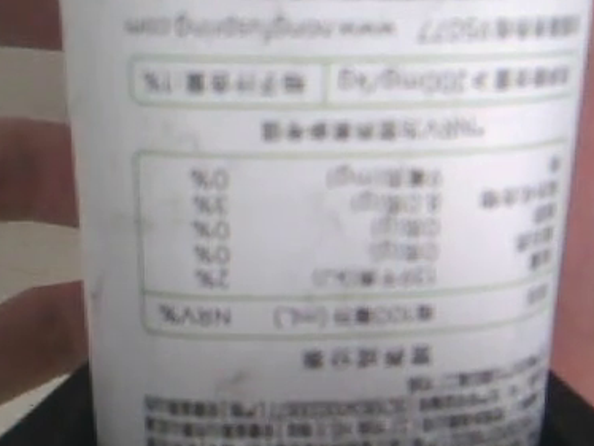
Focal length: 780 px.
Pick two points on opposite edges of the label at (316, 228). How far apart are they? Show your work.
True size ≈ 5.3 cm
Edges: (81, 228), (564, 228)
Size in pixels = 564 − 81 = 483 px
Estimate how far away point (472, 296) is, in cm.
8.2
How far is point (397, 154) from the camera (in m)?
0.076
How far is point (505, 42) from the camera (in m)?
0.075
